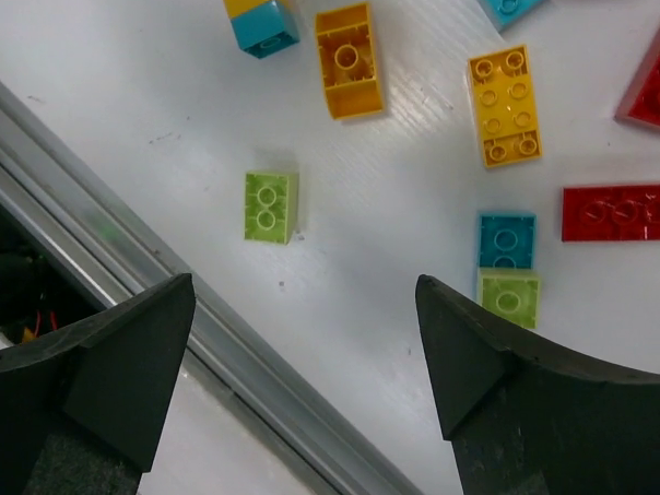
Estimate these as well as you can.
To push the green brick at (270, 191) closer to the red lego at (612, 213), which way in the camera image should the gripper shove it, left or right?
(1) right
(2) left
1
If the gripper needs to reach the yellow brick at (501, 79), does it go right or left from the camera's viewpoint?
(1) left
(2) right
2
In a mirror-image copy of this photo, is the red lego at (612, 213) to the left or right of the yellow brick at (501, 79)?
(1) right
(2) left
2
